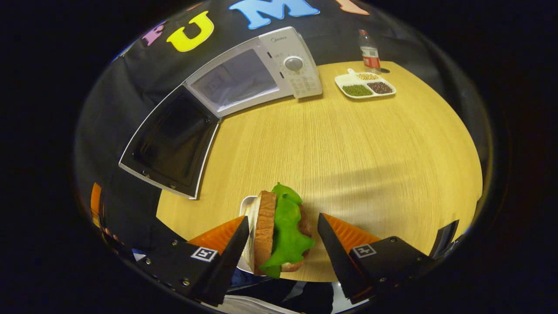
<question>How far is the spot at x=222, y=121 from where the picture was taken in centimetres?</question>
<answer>50.3 centimetres</answer>
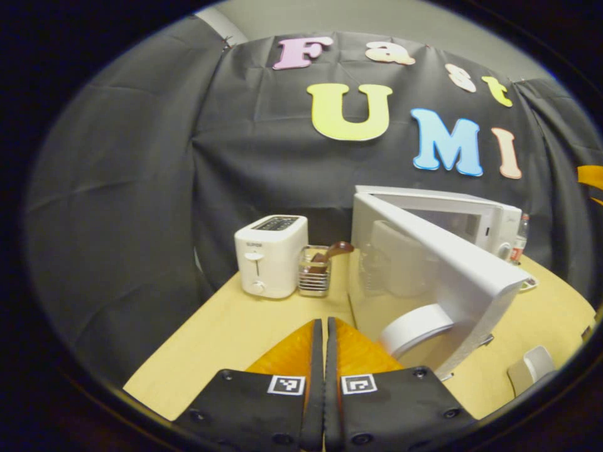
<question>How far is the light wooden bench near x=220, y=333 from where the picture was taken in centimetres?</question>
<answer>31.4 centimetres</answer>
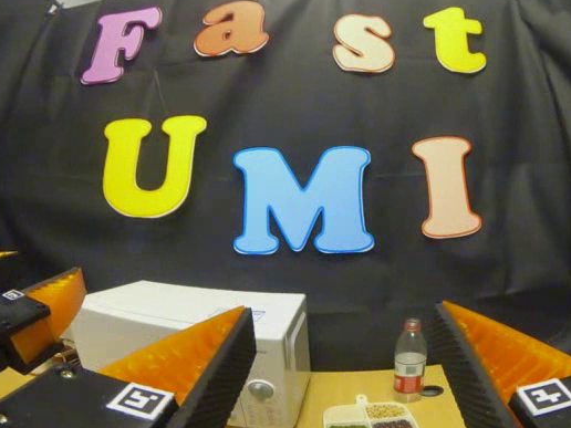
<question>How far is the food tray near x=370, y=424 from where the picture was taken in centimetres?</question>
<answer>50.6 centimetres</answer>
